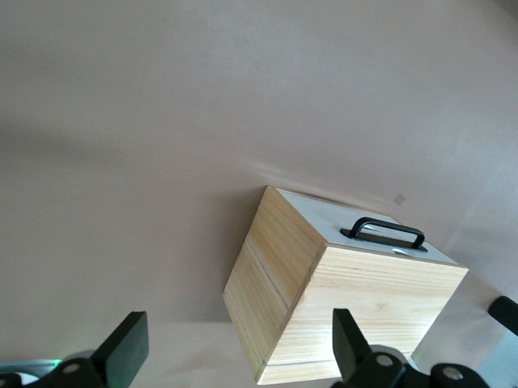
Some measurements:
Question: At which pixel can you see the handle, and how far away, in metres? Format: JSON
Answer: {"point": [384, 232], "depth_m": 0.548}

